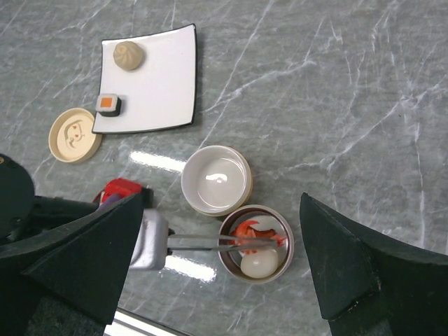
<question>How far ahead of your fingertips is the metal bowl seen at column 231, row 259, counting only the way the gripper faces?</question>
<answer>0.088 m.</answer>
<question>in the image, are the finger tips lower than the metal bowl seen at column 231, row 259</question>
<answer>No.</answer>
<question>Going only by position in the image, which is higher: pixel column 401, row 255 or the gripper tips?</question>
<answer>The gripper tips.</answer>
